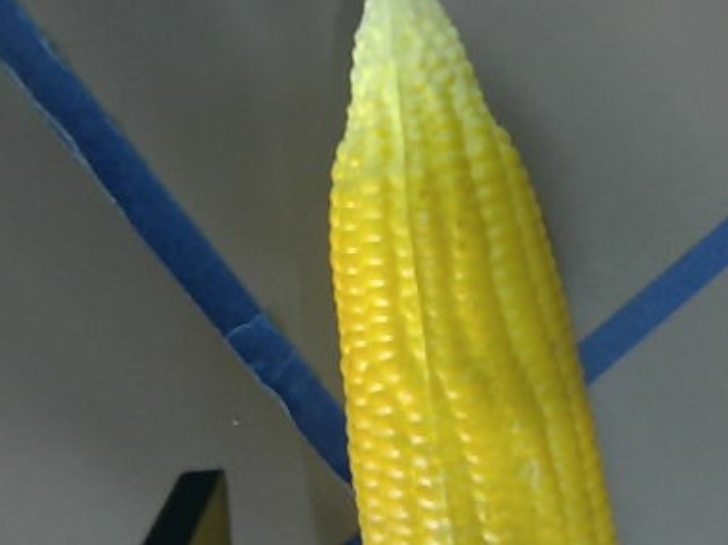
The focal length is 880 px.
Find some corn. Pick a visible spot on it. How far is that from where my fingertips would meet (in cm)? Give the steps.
Where the fingertips would meet: at (491, 486), depth: about 16.0 cm
Corn: at (475, 452), depth: about 15.7 cm
Ahead = object depth - fingertip depth = 15.7 - 16.0 = -0.3 cm
Right of the fingertips: about -0.3 cm
Down from the fingertips: about -0.7 cm
Distance = sqrt(ahead^2 + right^2 + down^2) = sqrt((-0.3)^2 + (-0.3)^2 + (-0.7)^2) = 0.8 cm
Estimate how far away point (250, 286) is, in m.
0.189
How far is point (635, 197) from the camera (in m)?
0.211
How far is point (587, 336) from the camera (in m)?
0.210
